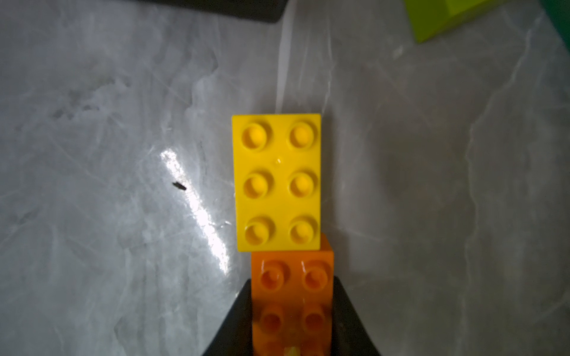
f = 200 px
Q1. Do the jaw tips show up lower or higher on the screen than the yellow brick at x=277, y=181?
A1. lower

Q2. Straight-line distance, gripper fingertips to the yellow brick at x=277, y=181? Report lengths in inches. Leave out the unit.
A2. 2.1

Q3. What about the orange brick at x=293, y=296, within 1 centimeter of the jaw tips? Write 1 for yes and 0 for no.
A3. 0

